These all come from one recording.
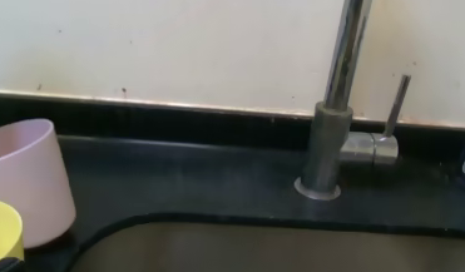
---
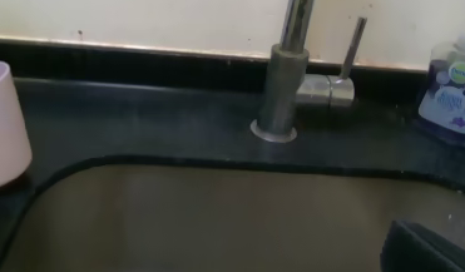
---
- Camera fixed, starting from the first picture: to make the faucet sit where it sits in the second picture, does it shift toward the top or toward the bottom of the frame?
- Toward the top
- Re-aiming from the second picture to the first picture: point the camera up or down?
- Up
